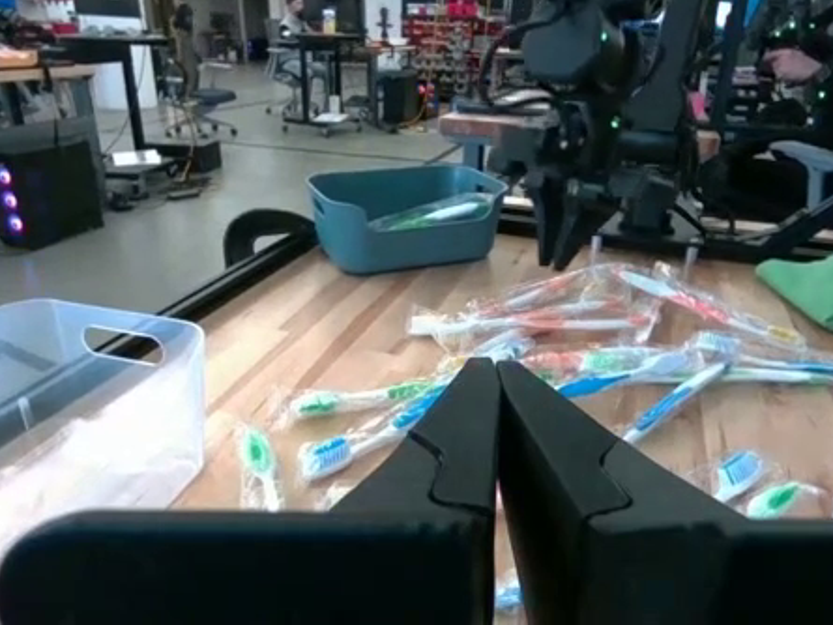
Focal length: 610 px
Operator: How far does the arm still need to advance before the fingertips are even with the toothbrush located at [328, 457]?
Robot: Looking down the gripper's axis, the fingertips are behind the toothbrush located at [328, 457] by 19.9 centimetres.
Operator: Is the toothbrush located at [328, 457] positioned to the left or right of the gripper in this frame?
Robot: For alignment with the toothbrush located at [328, 457], the direction of travel is left.
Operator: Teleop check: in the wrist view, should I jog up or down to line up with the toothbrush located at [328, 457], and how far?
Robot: Relative to where the jaws point in the wrist view, the toothbrush located at [328, 457] is 15.3 centimetres down.
